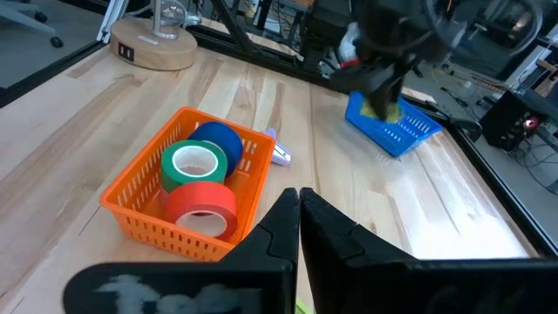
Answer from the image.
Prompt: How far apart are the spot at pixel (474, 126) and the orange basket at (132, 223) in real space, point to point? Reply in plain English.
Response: Straight line: 72.1 cm.

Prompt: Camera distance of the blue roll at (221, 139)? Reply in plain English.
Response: That's 29.5 cm.

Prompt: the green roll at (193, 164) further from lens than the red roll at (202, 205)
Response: Yes.

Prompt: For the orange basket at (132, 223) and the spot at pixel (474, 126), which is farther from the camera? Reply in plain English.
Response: It's the spot at pixel (474, 126).

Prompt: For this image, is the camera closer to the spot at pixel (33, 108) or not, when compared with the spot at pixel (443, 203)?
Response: Yes.

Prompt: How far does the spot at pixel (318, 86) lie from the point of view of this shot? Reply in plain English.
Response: 61.8 cm from the camera.

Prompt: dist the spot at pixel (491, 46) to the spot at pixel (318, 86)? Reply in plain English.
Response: About 486.5 cm.

